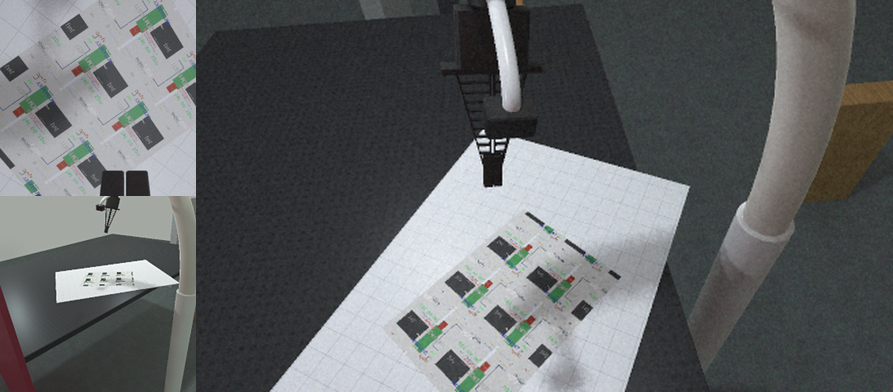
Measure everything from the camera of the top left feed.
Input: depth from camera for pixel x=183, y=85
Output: Roughly 38.4 cm.
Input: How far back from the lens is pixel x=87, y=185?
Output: I'd estimate 39.7 cm.
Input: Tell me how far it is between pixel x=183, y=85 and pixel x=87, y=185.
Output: It comes to 19.0 cm.
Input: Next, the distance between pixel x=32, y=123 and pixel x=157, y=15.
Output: Best guess: 21.2 cm.
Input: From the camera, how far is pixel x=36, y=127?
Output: Roughly 38.0 cm from the viewpoint.
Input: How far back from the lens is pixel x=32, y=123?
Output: Roughly 37.9 cm.
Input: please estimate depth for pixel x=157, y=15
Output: It's about 36.8 cm away.
